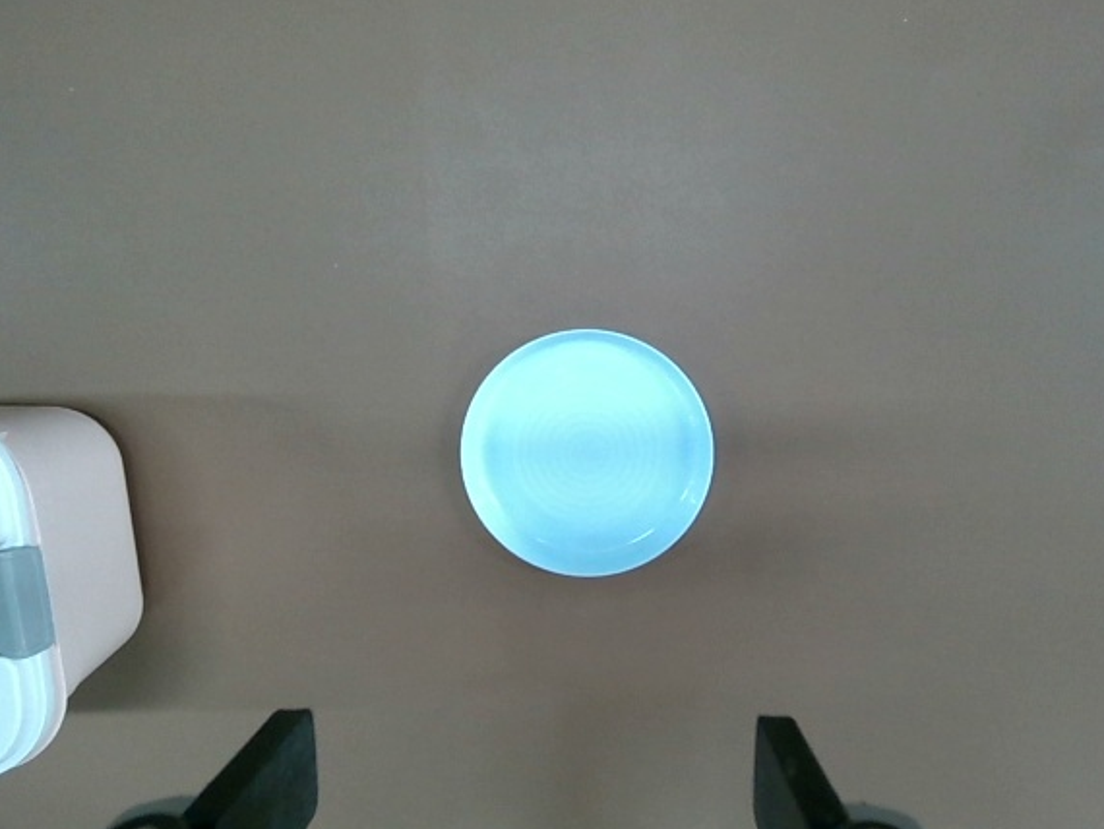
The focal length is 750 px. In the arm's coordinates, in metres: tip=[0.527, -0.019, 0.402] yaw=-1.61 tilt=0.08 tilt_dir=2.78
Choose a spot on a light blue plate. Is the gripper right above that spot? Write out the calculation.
Light blue plate: pixel (589, 458)
Going straight down, the gripper lands at: (584, 439)
Error right in the image ≈ 0.004 m
Error up in the image ≈ -0.014 m
Image right, in the arm's axes = (cos(yaw), sin(yaw)) = (cos(-1.61), sin(-1.61)) = (-0.039, -0.999)
Image up, in the arm's axes = (-sin(yaw), cos(yaw)) = (0.999, -0.039)
Move = error right × image right + error up × image up = 0.004 × (-0.039, -0.999) + (-0.014) × (0.999, -0.039) = (-0.014, -0.003) m
Goal = tip + move = (0.527, -0.019) + (-0.014, -0.003) = (0.513, -0.022) m
Length of the move = √((-0.014)² + (-0.003)²) = 0.014 m
Lined up (within 0.02 m)? 0.014 < 0.02, so yes
